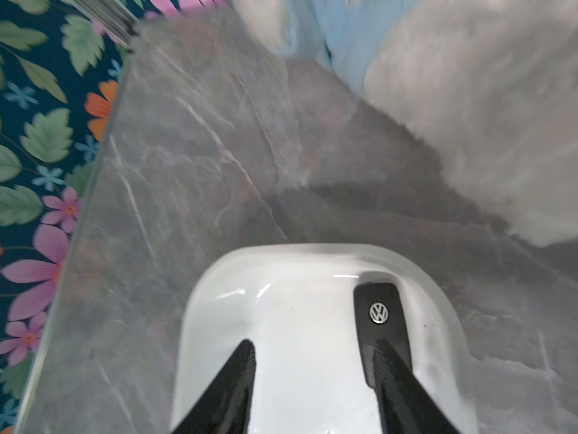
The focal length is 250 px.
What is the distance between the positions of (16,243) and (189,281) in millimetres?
279

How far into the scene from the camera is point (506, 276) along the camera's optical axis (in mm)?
153

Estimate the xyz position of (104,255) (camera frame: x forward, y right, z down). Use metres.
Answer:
(0.298, -0.211, 0.040)

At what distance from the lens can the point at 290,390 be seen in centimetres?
18.8

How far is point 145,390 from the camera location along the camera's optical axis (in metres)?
0.241

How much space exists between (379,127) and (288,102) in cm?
9.1

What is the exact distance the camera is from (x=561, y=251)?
0.145 meters

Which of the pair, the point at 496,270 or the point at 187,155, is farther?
the point at 187,155

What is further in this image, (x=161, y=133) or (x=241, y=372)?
(x=161, y=133)

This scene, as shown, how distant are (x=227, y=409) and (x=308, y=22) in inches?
6.29

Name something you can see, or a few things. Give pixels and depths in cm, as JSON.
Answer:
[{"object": "storage box", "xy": [287, 303], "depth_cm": 19.1}]

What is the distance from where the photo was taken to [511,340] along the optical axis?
147 mm

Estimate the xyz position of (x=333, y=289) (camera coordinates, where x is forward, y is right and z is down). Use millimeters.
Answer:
(187, 35, 51)

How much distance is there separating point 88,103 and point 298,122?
358mm

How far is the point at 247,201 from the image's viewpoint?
0.775ft

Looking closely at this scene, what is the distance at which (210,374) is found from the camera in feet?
0.477

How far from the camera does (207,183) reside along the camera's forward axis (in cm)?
25.9

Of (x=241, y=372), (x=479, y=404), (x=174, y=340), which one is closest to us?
(x=241, y=372)
